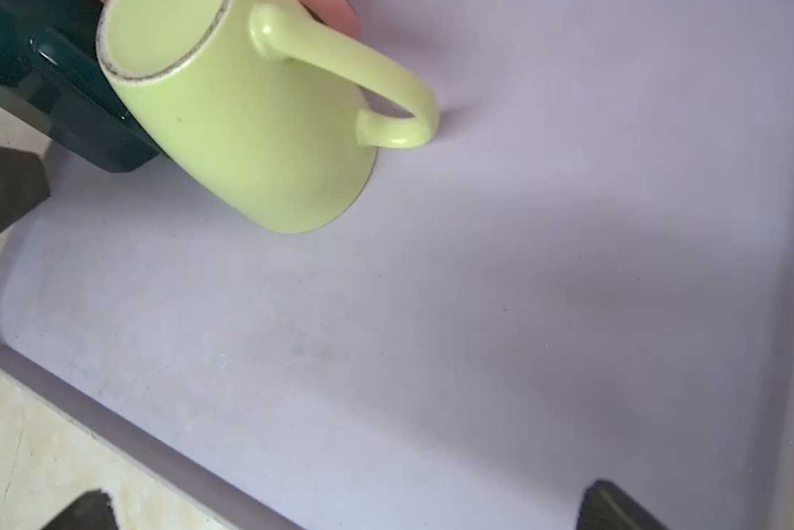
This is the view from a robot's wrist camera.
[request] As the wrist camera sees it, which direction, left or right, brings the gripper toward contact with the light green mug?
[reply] left
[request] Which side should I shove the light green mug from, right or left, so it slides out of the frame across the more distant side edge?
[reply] left
